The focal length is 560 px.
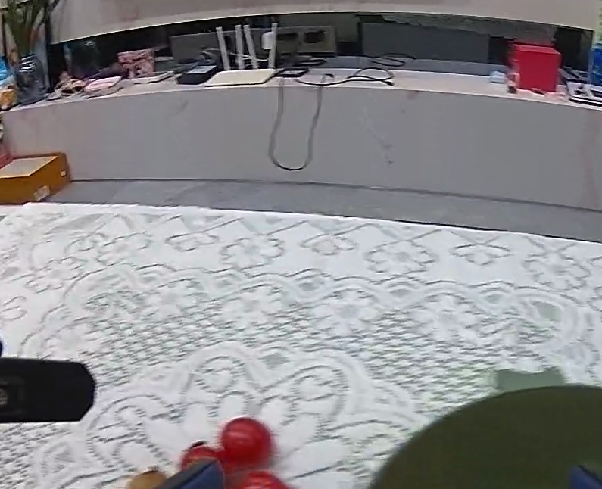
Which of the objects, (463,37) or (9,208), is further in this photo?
(463,37)

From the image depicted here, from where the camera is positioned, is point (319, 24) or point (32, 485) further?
point (319, 24)

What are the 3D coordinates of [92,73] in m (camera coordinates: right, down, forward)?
(-0.836, -0.689, 2.079)

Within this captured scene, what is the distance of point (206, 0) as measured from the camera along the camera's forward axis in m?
1.775

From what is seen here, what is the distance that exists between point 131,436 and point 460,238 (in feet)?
1.119

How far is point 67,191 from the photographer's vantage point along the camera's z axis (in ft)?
6.246

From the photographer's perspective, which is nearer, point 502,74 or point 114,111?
point 502,74

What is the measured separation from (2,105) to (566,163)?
6.505 ft

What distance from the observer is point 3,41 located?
2025 millimetres

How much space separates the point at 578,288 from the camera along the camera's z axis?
433 millimetres

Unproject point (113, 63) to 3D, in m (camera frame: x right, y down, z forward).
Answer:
(-0.743, -0.715, 2.063)

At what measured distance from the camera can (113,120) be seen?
1805 millimetres

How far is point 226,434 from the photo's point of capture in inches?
11.73

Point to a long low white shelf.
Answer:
(407, 126)

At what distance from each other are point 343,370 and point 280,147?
1351 mm

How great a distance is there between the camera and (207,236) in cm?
56.2

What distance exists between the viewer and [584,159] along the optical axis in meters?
1.391

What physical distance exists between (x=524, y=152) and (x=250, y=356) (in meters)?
1.273

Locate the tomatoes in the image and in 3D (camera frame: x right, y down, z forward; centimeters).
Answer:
(247, 440), at (-3.1, 10.5, 29.3)
